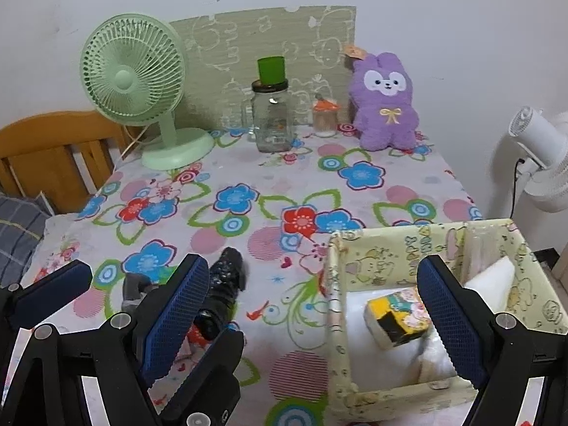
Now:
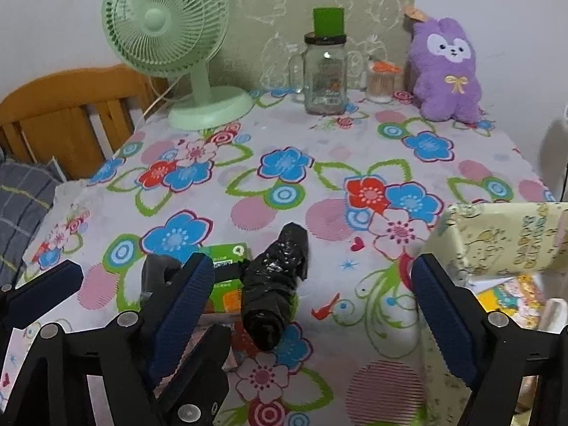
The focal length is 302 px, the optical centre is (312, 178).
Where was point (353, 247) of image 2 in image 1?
[282, 265]
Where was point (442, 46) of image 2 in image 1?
[377, 81]
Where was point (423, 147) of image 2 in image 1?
[356, 176]
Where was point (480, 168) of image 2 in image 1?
[407, 192]
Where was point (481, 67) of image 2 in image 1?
[424, 93]
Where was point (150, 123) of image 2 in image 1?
[127, 163]
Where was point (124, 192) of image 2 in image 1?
[107, 226]
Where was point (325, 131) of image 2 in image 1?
[272, 168]
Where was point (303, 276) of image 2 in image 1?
[241, 288]
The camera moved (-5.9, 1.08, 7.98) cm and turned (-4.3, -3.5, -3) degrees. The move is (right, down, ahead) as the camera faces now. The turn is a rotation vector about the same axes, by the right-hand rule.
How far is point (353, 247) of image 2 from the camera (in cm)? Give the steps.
In image 1: (282, 265)
Lens distortion: small
Corrected for the turn = (282, 265) rotated by (4.3, 3.5, 3) degrees = (297, 239)
Parallax in x = 297 − 353 = -56 px
Pixels from centre = 297 − 312 = -15 px
Depth = (focal length × move right − pixels from centre × move ahead) / parallax = (302 × (-5.9) − (-15) × 7.98) / (-56) = (-1781.8 − (-119.7)) / (-56) = -1662.1 / (-56) = 29.7 cm
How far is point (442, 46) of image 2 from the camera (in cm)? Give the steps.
In image 1: (377, 81)
Lens distortion: too large to triangulate
Depth ≈ 47.8 cm
